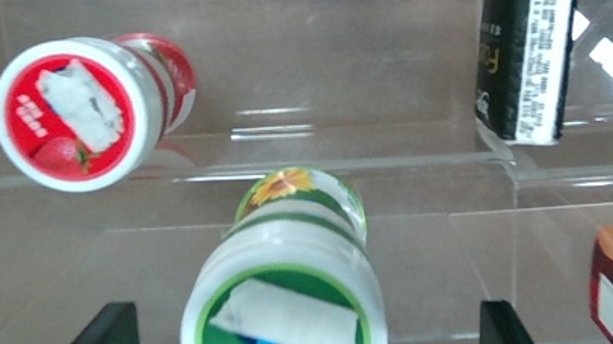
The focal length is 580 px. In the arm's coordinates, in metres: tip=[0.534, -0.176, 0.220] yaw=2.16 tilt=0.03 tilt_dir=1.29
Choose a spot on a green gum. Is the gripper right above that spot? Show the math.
Green gum: at (287, 311)
Spot straight below the gripper: (311, 307)
Offset right in the image ~ -0.006 m
Offset up in the image ~ 0.002 m
Image right, in the arm's axes = (cos(yaw), sin(yaw)) = (cos(2.16), sin(2.16)) = (-0.556, 0.831)
Image up, in the arm's axes = (-sin(yaw), cos(yaw)) = (-0.831, -0.556)
Move = offset right * image right + offset up * image up = -0.006 * (-0.556, 0.831) + 0.002 * (-0.831, -0.556) = (0.002, -0.006) m
Goal = tip + move = (0.534, -0.176) + (0.002, -0.006) = (0.536, -0.182) m
Length of the move = sqrt(0.002**2 + (-0.006)**2) = 0.006 m
Lined up (within 0.02 m)? 0.006 < 0.02, so yes
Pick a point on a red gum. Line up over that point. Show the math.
Red gum: at (85, 107)
Spot straight below the gripper: (311, 307)
Offset right in the image ~ -0.081 m
Offset up in the image ~ 0.047 m
Image right, in the arm's axes = (cos(yaw), sin(yaw)) = (cos(2.16), sin(2.16)) = (-0.556, 0.831)
Image up, in the arm's axes = (-sin(yaw), cos(yaw)) = (-0.831, -0.556)
Move = offset right * image right + offset up * image up = -0.081 * (-0.556, 0.831) + 0.047 * (-0.831, -0.556) = (0.006, -0.093) m
Goal = tip + move = (0.534, -0.176) + (0.006, -0.093) = (0.540, -0.269) m
Length of the move = sqrt(0.006**2 + (-0.093)**2) = 0.093 m
Already lined up (within 0.02 m)? 0.093 >= 0.02, so no
